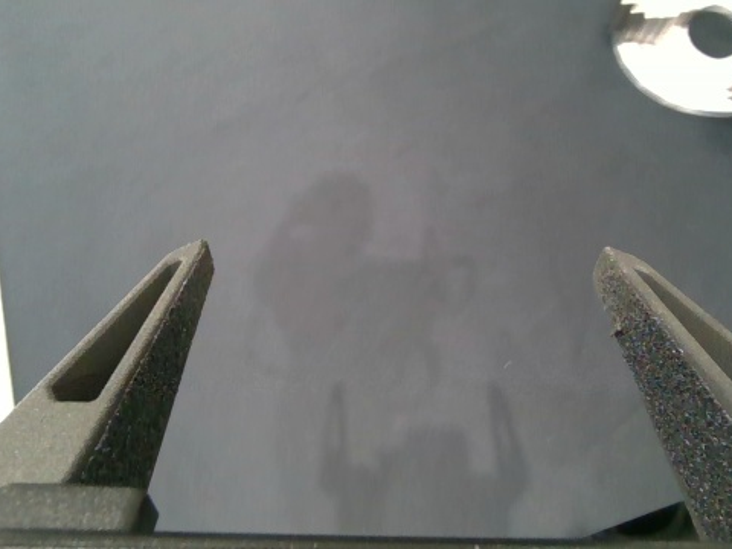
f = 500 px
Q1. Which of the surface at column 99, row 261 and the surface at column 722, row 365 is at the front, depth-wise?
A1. the surface at column 722, row 365

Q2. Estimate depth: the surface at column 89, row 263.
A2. ~38 cm

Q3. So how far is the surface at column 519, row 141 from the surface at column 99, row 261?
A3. ~34 cm

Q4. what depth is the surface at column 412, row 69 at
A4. ~40 cm

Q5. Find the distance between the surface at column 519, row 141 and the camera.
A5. ~38 cm

